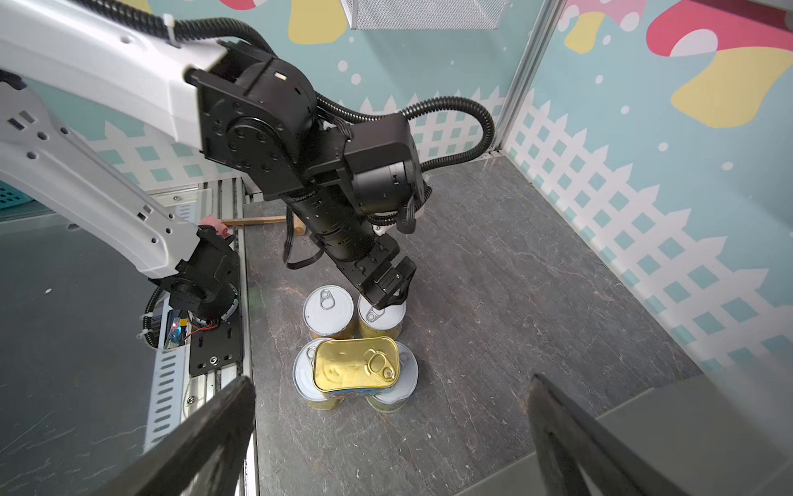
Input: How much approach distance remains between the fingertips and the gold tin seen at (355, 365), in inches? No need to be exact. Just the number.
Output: 7
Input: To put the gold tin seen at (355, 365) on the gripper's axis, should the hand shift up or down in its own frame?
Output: down
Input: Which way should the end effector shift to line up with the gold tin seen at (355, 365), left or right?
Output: left
